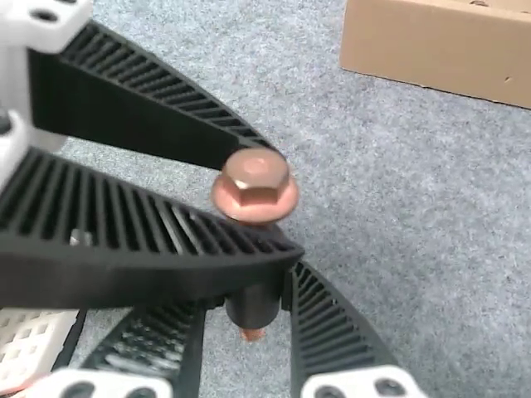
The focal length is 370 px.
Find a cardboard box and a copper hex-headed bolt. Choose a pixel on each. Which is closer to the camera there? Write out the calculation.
Cardboard box: pixel (454, 46), depth ≈ 24.9 cm
Copper hex-headed bolt: pixel (255, 191), depth ≈ 8.2 cm
Depths: 8.2 < 24.9
Answer: copper hex-headed bolt
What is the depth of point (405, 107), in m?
0.28
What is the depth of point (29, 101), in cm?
9.0
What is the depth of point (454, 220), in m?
0.24
